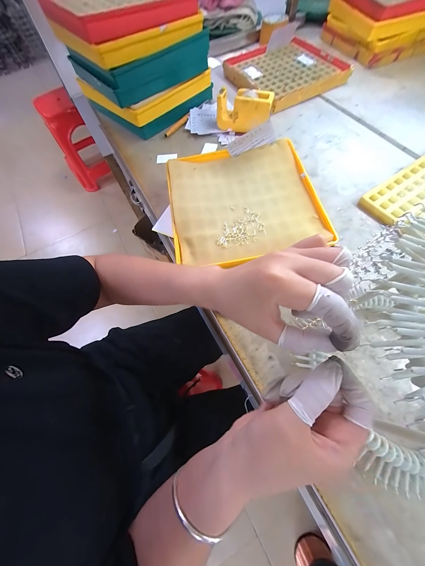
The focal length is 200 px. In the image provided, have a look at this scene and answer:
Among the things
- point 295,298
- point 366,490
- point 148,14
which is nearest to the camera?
point 295,298

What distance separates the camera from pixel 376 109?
1.812 ft

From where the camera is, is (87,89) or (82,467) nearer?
(82,467)

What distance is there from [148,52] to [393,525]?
86.7 cm

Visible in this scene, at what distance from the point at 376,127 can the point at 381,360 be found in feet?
1.95

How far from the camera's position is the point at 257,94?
1.522ft

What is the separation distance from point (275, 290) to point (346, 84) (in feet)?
2.78

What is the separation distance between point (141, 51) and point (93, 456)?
725 mm

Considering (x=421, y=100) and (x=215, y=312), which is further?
(x=421, y=100)

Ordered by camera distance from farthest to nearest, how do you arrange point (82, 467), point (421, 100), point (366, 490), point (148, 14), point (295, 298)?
point (421, 100), point (148, 14), point (366, 490), point (82, 467), point (295, 298)

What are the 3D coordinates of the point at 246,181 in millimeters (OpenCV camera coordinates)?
(70, -209, 415)

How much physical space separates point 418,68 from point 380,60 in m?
0.13

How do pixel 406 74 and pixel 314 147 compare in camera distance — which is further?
pixel 406 74

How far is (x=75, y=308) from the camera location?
240 mm

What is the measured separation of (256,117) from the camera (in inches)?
19.48

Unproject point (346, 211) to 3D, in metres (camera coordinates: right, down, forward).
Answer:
(0.275, -0.147, 0.413)

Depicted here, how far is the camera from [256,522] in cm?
78.0

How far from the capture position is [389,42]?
1.972 feet

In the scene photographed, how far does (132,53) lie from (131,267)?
497mm

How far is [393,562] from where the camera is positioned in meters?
0.21

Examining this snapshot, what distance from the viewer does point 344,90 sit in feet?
1.98

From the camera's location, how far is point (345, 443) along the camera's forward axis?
13.6 centimetres

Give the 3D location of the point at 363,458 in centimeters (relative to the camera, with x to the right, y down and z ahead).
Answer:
(18.1, 20.9, 24.1)
